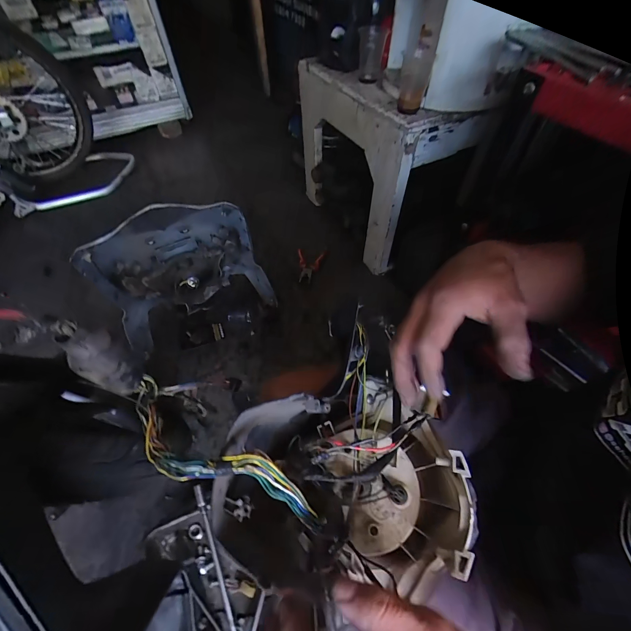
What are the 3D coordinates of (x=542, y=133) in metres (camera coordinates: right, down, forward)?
(0.389, -0.311, 0.522)

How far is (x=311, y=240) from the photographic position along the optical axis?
3.454 ft

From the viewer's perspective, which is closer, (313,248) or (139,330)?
(139,330)

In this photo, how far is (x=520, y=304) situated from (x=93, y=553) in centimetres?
78.9

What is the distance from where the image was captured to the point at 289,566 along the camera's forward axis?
240 mm

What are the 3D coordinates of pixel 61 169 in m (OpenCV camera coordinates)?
(-1.023, -0.588, 1.230)

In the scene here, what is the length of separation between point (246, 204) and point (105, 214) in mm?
535

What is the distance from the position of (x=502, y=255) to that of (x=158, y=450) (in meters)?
0.36

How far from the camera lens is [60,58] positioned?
1148 mm

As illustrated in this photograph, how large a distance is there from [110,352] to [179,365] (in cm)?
50.5

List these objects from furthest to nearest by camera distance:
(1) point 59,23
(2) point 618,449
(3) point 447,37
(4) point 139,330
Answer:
(1) point 59,23, (4) point 139,330, (3) point 447,37, (2) point 618,449

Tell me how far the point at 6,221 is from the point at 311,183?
3.736 feet

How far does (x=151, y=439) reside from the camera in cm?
28.9

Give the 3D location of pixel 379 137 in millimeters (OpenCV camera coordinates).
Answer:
(134, -373, 639)

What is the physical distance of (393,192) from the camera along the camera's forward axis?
27.25 inches

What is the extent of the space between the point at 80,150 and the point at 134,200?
10.91 inches

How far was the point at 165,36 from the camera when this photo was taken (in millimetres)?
1247

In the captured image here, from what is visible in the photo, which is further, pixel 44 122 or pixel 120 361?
pixel 44 122

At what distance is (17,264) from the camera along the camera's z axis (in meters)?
1.06

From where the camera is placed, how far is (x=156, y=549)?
541 millimetres

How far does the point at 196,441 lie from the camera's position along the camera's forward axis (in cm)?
67.0

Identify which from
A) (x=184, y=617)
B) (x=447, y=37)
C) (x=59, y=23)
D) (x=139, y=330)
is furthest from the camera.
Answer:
(x=59, y=23)

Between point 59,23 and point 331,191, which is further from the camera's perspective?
point 59,23
